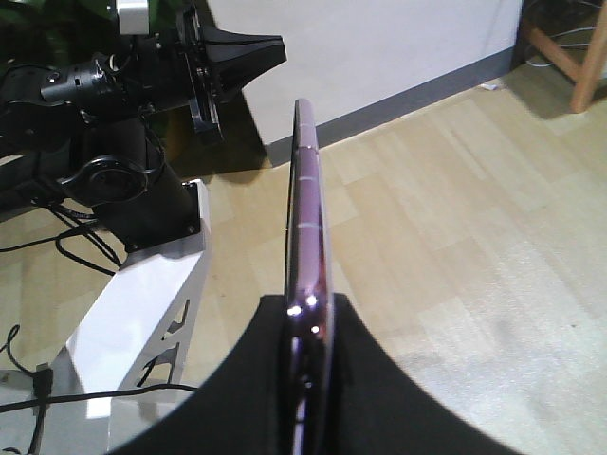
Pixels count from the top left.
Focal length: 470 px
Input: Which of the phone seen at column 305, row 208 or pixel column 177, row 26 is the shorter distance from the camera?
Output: The phone seen at column 305, row 208
